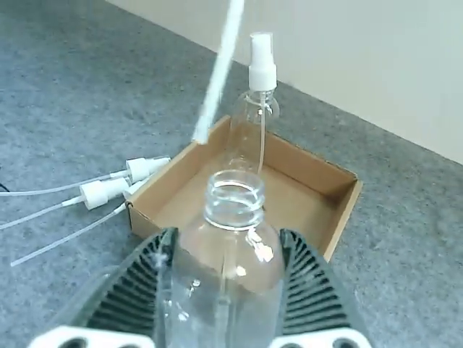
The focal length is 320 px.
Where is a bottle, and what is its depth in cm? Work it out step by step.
Position in the image: (227, 275)
Opposite edges: (173, 256), (284, 264)
Size in the image = √((284 - 173)² + (264 - 256)²) = 111 px
True size ≈ 3.7 cm
Depth = focal length · true size / size in the image = 320 · 3.7 / 111 = 10.7 cm
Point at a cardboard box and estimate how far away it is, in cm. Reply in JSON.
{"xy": [311, 193], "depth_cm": 34.0}
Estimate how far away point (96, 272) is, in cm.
25.3
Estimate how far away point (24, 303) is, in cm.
23.0
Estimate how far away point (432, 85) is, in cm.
39.0
